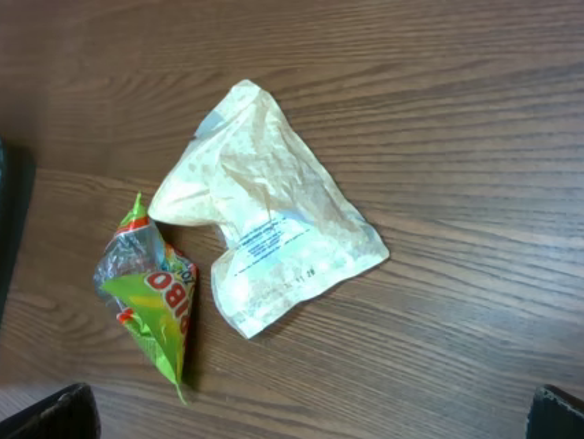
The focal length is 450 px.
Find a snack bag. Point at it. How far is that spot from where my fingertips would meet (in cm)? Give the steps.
Where the fingertips would meet: pixel (308, 408), depth ≈ 9.5 cm
Snack bag: pixel (144, 275), depth ≈ 39.0 cm
Ahead = object depth − fingertip depth = 39.0 − 9.5 = 29.5 cm
Right of the fingertips ≈ -14.5 cm
Down from the fingertips ≈ -0.8 cm
Straight-line distance = √(ahead² + right² + down²) = √(29.5² + (-14.5)² + (-0.8)²) = 32.9 cm
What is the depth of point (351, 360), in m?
0.339
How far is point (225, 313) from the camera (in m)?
0.359
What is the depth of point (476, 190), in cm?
30.8
